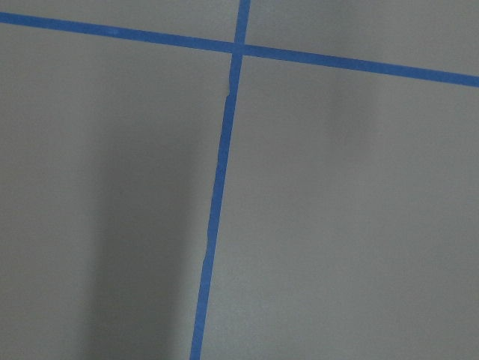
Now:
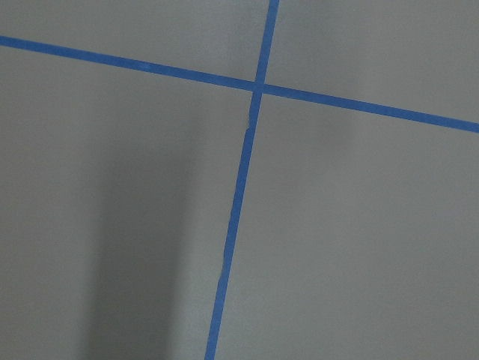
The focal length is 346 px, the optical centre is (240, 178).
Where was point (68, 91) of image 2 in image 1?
[33, 63]
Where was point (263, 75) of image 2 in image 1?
[243, 34]
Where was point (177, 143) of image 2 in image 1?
[152, 115]
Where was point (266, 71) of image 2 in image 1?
[246, 30]
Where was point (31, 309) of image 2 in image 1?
[10, 295]
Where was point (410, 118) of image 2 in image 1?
[410, 76]
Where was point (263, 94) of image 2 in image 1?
[244, 56]
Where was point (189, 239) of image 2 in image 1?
[170, 218]
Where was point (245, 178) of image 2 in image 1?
[227, 150]
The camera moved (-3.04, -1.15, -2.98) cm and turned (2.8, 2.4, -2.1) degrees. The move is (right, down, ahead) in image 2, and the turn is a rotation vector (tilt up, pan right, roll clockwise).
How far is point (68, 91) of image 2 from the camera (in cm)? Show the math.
In image 1: (33, 63)
Lens distortion: small
With the camera's turn undone = (33, 63) rotated by (-2.8, -2.4, 2.1) degrees = (20, 71)
Shift in x = 20 - 68 = -48 px
Pixels from centre = 20 - 240 = -220 px
Depth = (focal length × move right - pixels from centre × move ahead) / shift = (346 × (-3.04) - (-220) × (-2.98)) / (-48) = (-1051.84 - 655.6) / (-48) = -1707.44 / (-48) = 35.6 cm
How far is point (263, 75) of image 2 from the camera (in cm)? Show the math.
In image 1: (243, 34)
Lens distortion: small
With the camera's turn undone = (243, 34) rotated by (-2.8, -2.4, 2.1) degrees = (233, 53)
Shift in x = 233 - 263 = -30 px
Pixels from centre = 233 - 240 = -7 px
Depth = (focal length × move right - pixels from centre × move ahead) / shift = (346 × (-3.04) - (-7) × (-2.98)) / (-30) = (-1051.84 - 20.86) / (-30) = -1072.7 / (-30) = 35.8 cm
